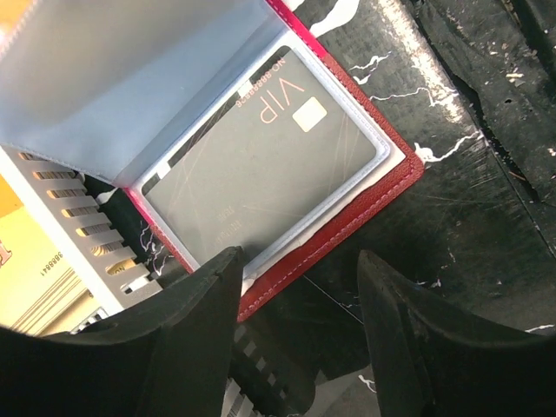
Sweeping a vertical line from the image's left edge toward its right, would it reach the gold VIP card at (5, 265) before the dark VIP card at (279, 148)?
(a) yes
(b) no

(a) yes

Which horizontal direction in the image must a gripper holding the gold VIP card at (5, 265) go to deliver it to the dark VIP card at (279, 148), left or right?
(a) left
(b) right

(b) right

